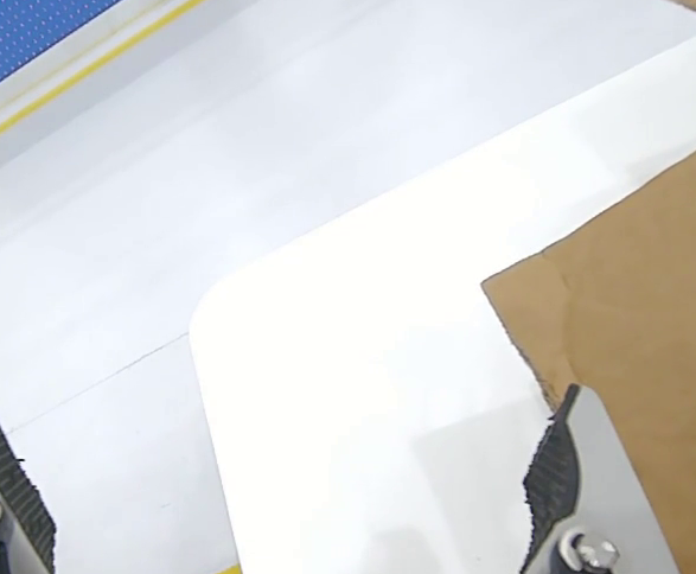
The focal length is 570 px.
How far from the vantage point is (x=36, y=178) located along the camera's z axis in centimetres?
208.1

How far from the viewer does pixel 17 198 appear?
2044mm

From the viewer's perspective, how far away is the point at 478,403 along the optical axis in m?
0.33

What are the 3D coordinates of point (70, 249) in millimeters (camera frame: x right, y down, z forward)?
(-874, -125, 1732)

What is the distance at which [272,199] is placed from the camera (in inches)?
61.70

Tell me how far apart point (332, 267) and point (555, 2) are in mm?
1587

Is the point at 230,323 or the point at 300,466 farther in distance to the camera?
the point at 230,323

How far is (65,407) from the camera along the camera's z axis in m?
1.35

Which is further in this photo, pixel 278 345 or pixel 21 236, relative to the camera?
pixel 21 236

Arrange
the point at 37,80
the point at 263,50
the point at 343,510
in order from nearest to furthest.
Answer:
the point at 343,510 < the point at 263,50 < the point at 37,80

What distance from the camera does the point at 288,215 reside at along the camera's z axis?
4.961ft

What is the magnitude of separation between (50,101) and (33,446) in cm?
174.9

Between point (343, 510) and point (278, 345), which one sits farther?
point (278, 345)

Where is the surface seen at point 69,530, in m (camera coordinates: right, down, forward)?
(-0.614, 0.536, 1.136)

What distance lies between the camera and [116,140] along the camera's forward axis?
204.4 centimetres

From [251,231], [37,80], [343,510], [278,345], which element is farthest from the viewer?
[37,80]

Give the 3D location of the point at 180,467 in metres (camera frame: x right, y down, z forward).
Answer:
(-0.356, 0.387, 1.159)

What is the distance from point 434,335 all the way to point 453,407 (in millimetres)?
52

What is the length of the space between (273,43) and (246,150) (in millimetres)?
555

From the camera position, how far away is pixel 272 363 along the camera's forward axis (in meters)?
0.38

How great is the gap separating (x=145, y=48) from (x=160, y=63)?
0.690 ft

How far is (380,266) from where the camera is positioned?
1.352 ft

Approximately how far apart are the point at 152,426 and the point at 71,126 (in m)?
1.53
